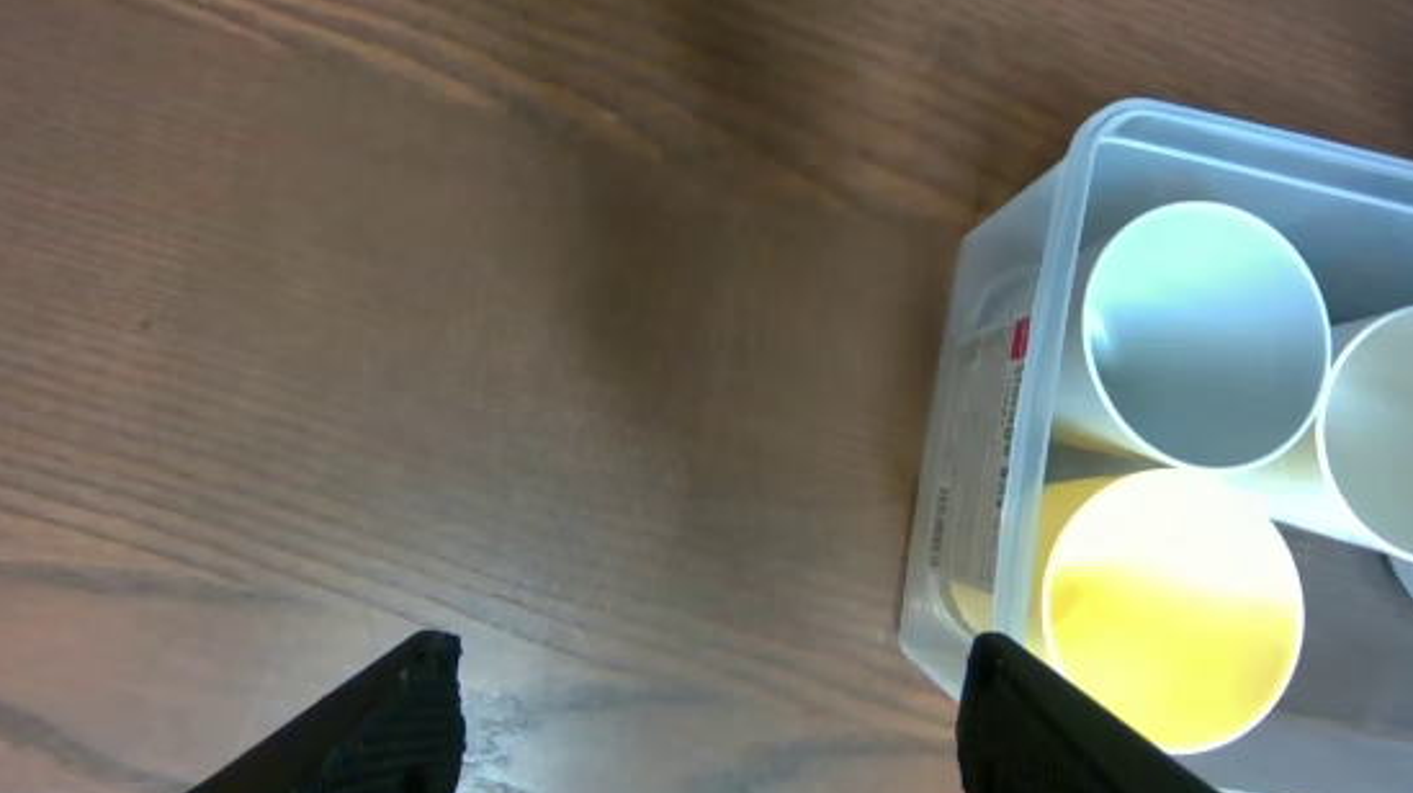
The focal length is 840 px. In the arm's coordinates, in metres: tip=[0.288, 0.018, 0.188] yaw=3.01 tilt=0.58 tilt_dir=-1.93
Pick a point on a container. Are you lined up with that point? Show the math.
Container: pixel (1375, 763)
Spot straight below the gripper: (605, 541)
Offset right in the picture ≈ 0.301 m
Offset up in the picture ≈ -0.085 m
Picture right, in the arm's axes = (cos(yaw), sin(yaw)) = (cos(3.01), sin(3.01)) = (-0.991, 0.131)
Picture up, in the arm's axes = (-sin(yaw), cos(yaw)) = (-0.131, -0.991)
Move = offset right × picture right + offset up × picture up = 0.301 × (-0.991, 0.131) + (-0.085) × (-0.131, -0.991) = (-0.287, 0.124) m
New position = tip + move = (0.288, 0.018) + (-0.287, 0.124) = (0.001, 0.142) m
Distance to move = √((-0.287)² + 0.124²) = 0.313 m
Lined up (within 0.02 m)? 0.313 ≥ 0.02, so no
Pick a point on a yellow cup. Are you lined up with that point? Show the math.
Yellow cup: pixel (1169, 634)
Spot straight below the gripper: (605, 541)
Offset right in the picture ≈ 0.159 m
Offset up in the picture ≈ -0.020 m
Picture right, in the arm's axes = (cos(yaw), sin(yaw)) = (cos(3.01), sin(3.01)) = (-0.991, 0.131)
Picture up, in the arm's axes = (-sin(yaw), cos(yaw)) = (-0.131, -0.991)
Move = offset right × picture right + offset up × picture up = 0.159 × (-0.991, 0.131) + (-0.020) × (-0.131, -0.991) = (-0.155, 0.041) m
New position = tip + move = (0.288, 0.018) + (-0.155, 0.041) = (0.133, 0.059) m
Distance to move = √((-0.155)² + 0.041²) = 0.160 m
Lined up (within 0.02 m)? 0.160 ≥ 0.02, so no
